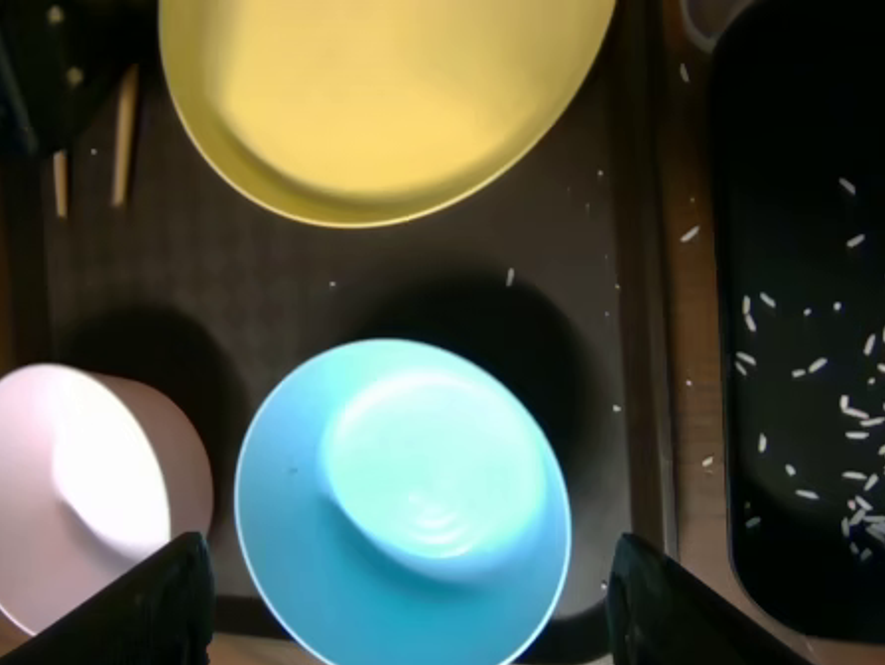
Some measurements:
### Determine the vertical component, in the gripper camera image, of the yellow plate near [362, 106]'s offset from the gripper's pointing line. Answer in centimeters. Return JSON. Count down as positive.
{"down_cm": -5.5}

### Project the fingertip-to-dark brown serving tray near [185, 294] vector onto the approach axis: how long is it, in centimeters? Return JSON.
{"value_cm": 20.7}

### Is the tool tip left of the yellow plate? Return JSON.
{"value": false}

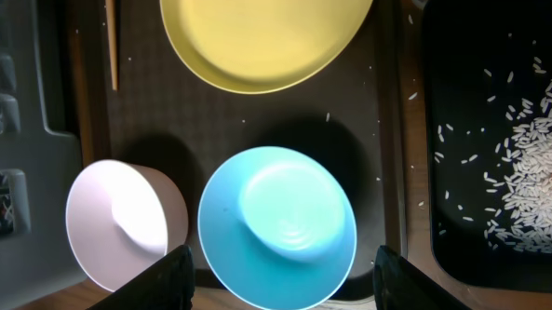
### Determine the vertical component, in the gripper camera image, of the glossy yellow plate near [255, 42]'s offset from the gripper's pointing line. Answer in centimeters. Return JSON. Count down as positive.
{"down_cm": -5.7}

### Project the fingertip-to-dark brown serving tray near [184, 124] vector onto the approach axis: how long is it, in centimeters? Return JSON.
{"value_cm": 20.4}

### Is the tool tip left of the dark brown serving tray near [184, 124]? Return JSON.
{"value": false}

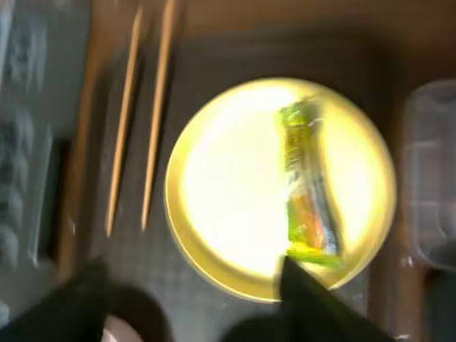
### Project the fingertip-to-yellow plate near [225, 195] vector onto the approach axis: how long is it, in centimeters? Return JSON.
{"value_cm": 18.1}

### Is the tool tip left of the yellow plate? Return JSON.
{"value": true}

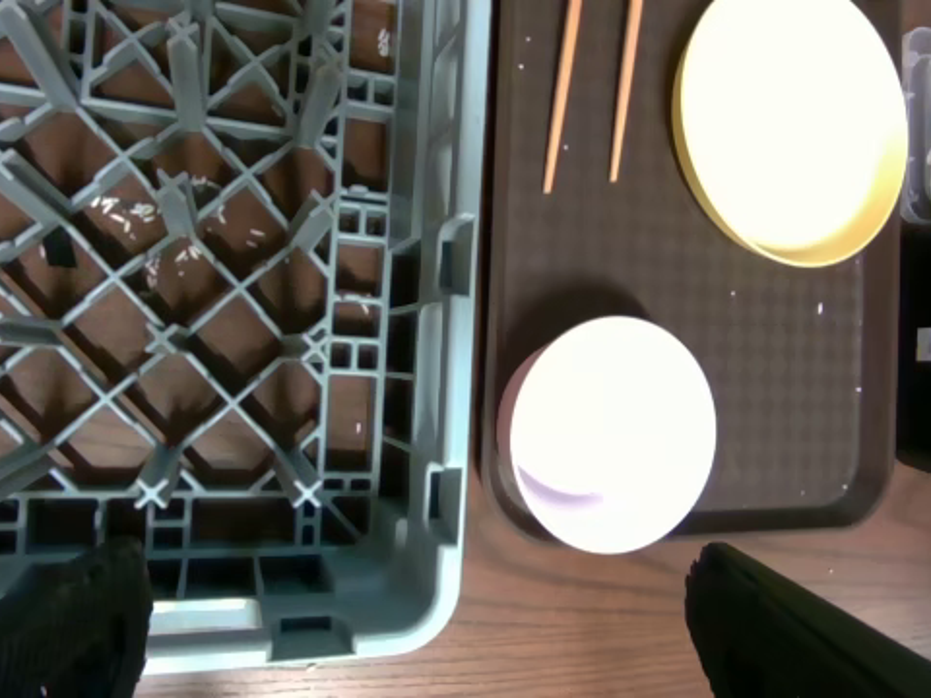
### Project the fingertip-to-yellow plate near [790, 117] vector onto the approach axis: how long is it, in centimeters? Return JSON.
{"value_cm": 36.7}

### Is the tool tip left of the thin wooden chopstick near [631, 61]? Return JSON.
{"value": true}

